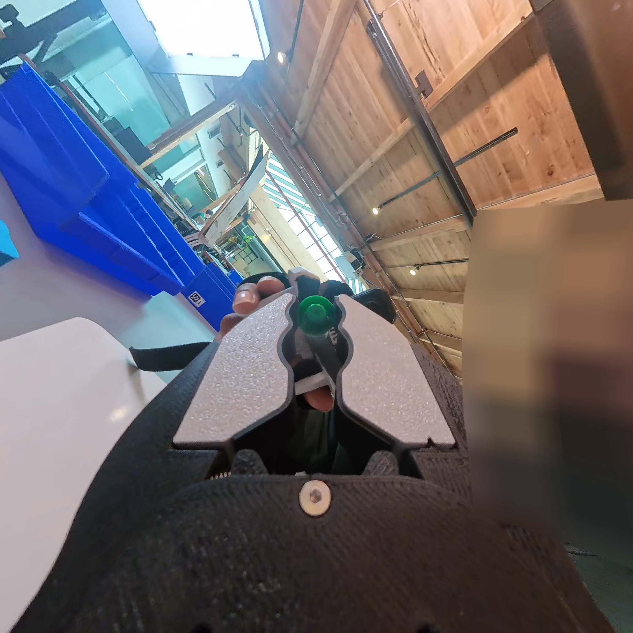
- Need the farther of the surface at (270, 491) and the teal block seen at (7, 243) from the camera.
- the teal block seen at (7, 243)
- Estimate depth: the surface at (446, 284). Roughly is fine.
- 452 cm
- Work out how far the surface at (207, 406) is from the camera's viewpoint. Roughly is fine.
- 7 cm
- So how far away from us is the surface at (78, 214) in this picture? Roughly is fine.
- 28 cm
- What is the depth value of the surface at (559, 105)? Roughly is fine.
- 194 cm
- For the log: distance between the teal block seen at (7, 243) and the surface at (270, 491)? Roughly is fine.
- 29 cm
